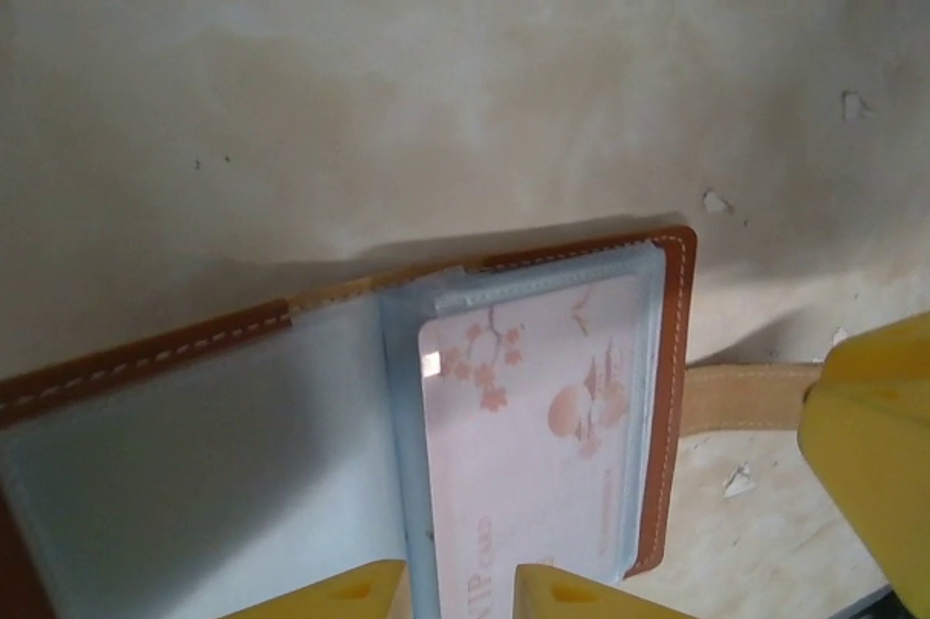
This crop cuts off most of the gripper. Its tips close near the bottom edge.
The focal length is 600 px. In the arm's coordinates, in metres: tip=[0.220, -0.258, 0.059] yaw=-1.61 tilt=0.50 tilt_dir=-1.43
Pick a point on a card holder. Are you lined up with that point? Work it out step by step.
Card holder: at (181, 477)
Spot straight below the gripper: (386, 491)
Error right in the image ≈ -0.036 m
Error up in the image ≈ 0.013 m
Image right, in the arm's axes = (cos(yaw), sin(yaw)) = (cos(-1.61), sin(-1.61)) = (-0.039, -0.999)
Image up, in the arm's axes = (-sin(yaw), cos(yaw)) = (0.999, -0.039)
Move = error right · image right + error up · image up = -0.036 · (-0.039, -0.999) + 0.013 · (0.999, -0.039) = (0.014, 0.035) m
Target = tip + move = (0.220, -0.258) + (0.014, 0.035) = (0.234, -0.223) m
Distance to move = √(0.014² + 0.035²) = 0.038 m
Lined up (within 0.02 m)? 0.038 ≥ 0.02, so no
